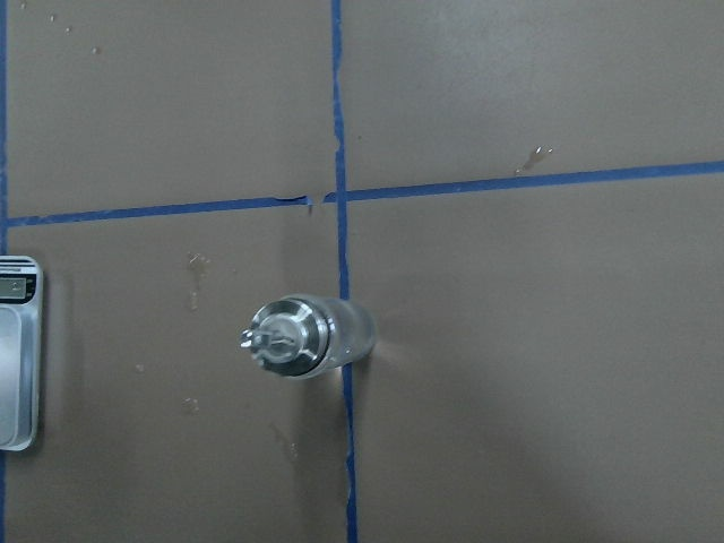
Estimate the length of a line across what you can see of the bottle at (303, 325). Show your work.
Real span: about 5.7 cm
Edges: (292, 295), (321, 372)
Span in pixels = sqrt((321 - 292)^2 + (372 - 295)^2) = 82 px
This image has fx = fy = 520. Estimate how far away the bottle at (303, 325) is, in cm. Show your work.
Depth = focal length * real span / span in pixels = 520 * 5.7 / 82 = 36.1 cm
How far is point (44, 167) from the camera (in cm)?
58.3
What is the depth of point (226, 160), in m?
0.540
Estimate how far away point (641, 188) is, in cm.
46.1
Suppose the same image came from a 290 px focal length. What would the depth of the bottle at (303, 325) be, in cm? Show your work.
Depth = focal length * real span / span in pixels = 290 * 5.7 / 82 = 20.2 cm
